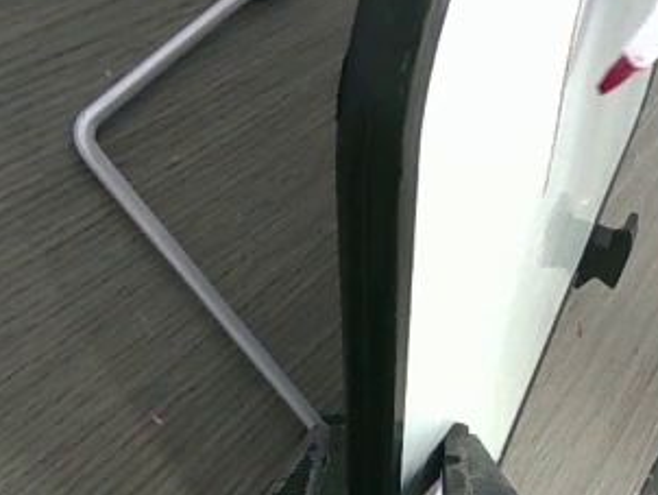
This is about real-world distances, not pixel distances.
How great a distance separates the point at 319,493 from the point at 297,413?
0.133 metres

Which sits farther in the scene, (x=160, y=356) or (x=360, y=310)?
(x=160, y=356)

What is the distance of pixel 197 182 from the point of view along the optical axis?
0.234 metres

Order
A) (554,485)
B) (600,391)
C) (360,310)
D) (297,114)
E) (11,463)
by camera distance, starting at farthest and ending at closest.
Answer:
(600,391) > (554,485) > (297,114) > (11,463) > (360,310)

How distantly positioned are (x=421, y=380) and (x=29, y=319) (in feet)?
0.381

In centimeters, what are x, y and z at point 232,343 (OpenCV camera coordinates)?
(-2.6, 2.6, 23.1)

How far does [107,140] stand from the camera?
21.9 cm

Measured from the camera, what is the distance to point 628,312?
391mm

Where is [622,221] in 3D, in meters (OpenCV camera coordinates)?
(0.140, -0.013, 0.402)

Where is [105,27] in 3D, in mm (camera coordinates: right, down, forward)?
(-55, -54, 225)

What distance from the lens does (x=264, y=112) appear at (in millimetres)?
256

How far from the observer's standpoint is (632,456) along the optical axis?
1.220 ft

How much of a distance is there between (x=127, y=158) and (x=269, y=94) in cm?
5.4

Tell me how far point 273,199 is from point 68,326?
7.4 centimetres

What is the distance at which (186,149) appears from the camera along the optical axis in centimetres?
23.4

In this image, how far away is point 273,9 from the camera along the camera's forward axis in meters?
0.266

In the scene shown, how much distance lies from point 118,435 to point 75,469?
13 millimetres

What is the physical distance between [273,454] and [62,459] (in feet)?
0.197

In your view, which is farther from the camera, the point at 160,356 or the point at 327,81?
the point at 327,81

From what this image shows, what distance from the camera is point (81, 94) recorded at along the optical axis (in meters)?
0.216

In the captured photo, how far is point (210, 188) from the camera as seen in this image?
237 mm

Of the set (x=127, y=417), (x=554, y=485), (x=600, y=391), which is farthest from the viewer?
(x=600, y=391)

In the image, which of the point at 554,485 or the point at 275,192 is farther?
the point at 554,485
